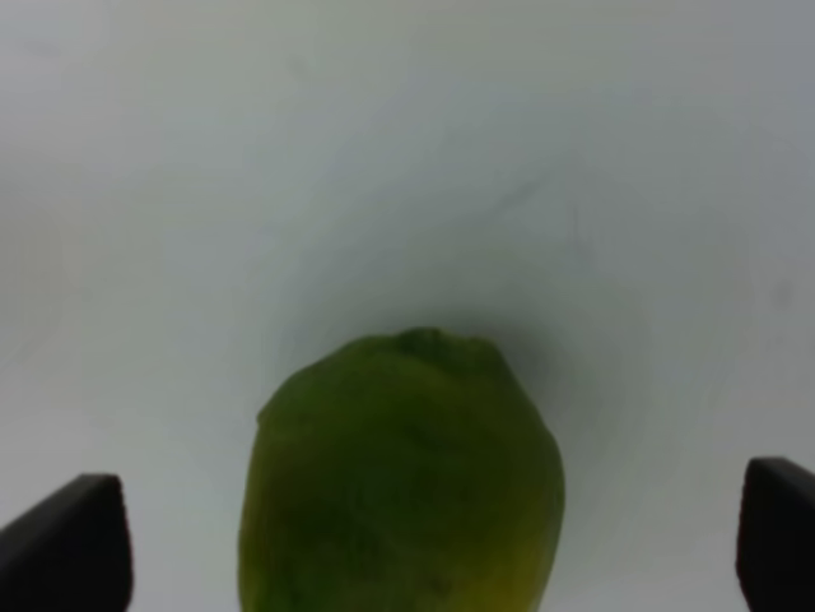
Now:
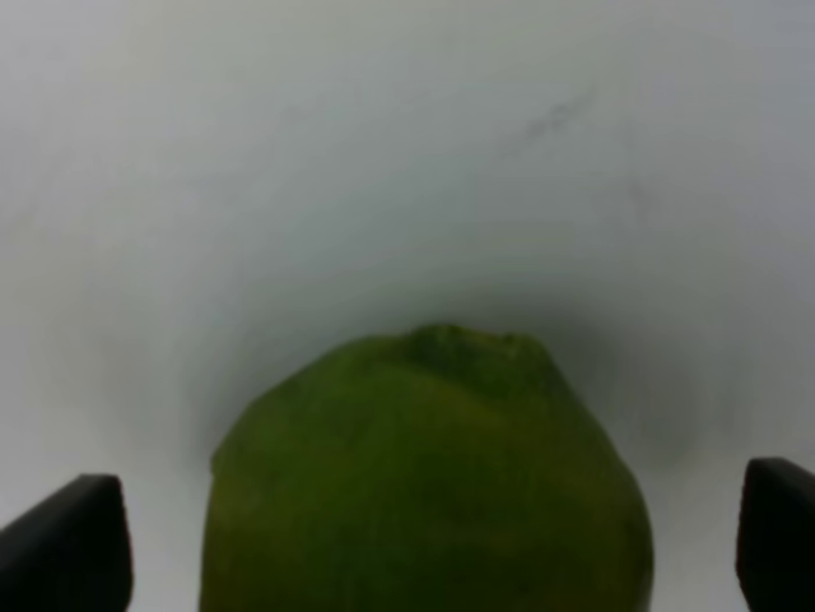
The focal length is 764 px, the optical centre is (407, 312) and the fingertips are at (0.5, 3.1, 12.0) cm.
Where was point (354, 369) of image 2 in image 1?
[358, 358]
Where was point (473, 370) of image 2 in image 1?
[445, 359]
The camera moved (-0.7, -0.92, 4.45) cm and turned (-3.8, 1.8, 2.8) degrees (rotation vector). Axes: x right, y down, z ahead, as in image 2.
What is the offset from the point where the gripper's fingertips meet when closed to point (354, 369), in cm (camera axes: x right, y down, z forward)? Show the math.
Same point in image 1: (358, 358)
Lens distortion: small
Without the rotation = (358, 358) rotated by (3.8, -1.8, -2.8) degrees = (335, 310)
Parallax in y = 310 − 369 = -59 px
Pixels from centre = 310 − 312 = -2 px
Depth = (focal length × move down − pixels from centre × move ahead) / parallax = (764 × (-0.92) − (-2) × 4.45) / (-59) = (-702.88 − (-8.9)) / (-59) = -693.98 / (-59) = 11.8 cm
Right of the camera = (x − centre x) × depth / focal length = (354 − 407) × 11.8 / 764 = -0.8 cm
Down from the camera = (y − centre y) × depth / focal length = (369 − 312) × 11.8 / 764 = 0.9 cm
From the fingertips = (right, down, depth) − fingertips = (-0.8, 0.9, 11.8) − (0.5, 3.1, 12.0) = (-1.3, -2.2, -0.2) cm
Would closing now pinch that exact spot? no
